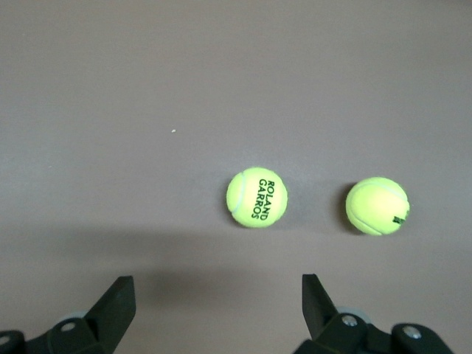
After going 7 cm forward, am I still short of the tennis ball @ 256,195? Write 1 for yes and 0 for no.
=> 1
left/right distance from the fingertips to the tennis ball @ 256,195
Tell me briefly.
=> Estimate: 3.2 cm to the right.
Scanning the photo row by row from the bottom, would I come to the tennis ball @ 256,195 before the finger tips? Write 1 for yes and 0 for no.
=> 0.
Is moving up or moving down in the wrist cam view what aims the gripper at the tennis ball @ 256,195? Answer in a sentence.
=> Nudge it up.
